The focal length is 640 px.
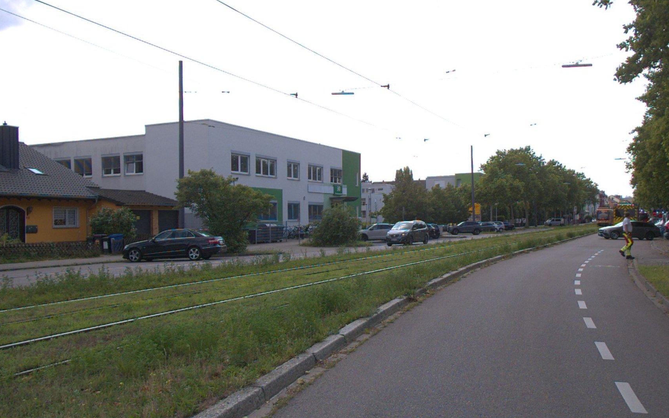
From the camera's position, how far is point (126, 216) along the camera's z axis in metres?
36.0

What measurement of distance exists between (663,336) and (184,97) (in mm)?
35093

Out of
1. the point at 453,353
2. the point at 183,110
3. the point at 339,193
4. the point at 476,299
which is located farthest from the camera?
the point at 339,193

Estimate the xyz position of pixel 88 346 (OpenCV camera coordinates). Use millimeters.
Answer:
(-3096, 1653, 8110)

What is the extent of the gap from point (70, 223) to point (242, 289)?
31377 millimetres

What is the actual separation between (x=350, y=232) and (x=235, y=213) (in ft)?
41.0

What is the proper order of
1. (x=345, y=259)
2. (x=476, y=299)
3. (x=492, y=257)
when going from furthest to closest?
(x=345, y=259)
(x=492, y=257)
(x=476, y=299)

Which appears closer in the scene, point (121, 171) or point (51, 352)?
point (51, 352)

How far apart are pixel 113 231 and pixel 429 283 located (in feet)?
89.2

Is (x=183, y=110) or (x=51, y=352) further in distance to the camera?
(x=183, y=110)

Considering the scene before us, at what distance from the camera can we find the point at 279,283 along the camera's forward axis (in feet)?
50.5

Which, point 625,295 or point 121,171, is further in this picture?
point 121,171

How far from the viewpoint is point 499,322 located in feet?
30.3

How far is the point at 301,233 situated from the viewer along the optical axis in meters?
56.4

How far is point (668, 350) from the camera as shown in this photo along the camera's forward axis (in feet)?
24.1

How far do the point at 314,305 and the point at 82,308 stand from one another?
17.8 feet

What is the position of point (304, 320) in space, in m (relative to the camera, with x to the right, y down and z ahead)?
(-0.37, 1.27, 7.61)

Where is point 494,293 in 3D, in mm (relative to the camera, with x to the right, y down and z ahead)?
(3208, 1623, 12662)

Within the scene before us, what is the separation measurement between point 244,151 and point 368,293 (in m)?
45.0

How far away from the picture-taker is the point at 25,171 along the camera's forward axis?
1656 inches

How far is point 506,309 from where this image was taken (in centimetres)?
1055

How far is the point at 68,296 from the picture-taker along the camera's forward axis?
43.9 ft

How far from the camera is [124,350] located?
6780 mm
